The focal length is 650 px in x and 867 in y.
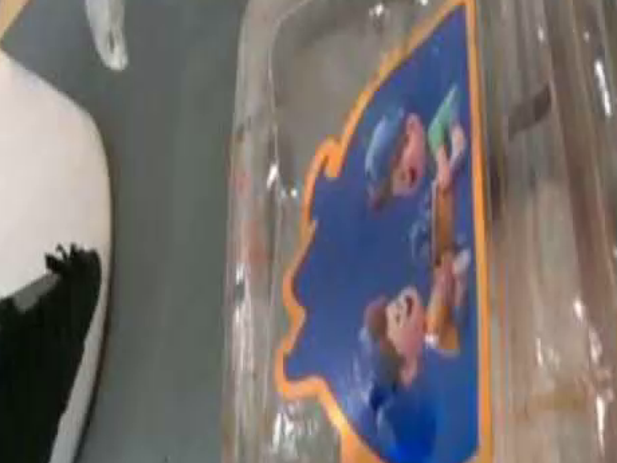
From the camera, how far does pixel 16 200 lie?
0.27 meters

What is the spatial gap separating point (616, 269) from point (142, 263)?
0.21 metres

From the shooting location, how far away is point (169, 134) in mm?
273

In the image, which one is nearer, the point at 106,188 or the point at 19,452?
the point at 19,452

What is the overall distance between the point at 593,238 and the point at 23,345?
8.4cm

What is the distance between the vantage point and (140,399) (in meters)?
0.26

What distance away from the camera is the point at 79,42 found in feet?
1.30

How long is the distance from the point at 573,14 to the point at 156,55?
0.22 meters

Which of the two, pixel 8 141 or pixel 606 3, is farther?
pixel 8 141

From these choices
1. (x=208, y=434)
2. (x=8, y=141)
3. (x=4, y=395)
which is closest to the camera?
(x=4, y=395)

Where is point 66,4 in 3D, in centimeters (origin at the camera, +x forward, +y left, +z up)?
(43.9, 16.0, 11.2)

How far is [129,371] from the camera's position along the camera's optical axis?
0.27 m

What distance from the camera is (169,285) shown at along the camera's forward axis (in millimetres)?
252

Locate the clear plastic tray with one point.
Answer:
(423, 328)

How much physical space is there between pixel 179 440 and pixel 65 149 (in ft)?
0.42

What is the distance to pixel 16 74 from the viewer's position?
31.1 cm

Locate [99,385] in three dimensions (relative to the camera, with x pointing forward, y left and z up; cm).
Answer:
(28.5, 9.1, -5.1)

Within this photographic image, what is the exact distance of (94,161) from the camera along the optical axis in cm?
31.4
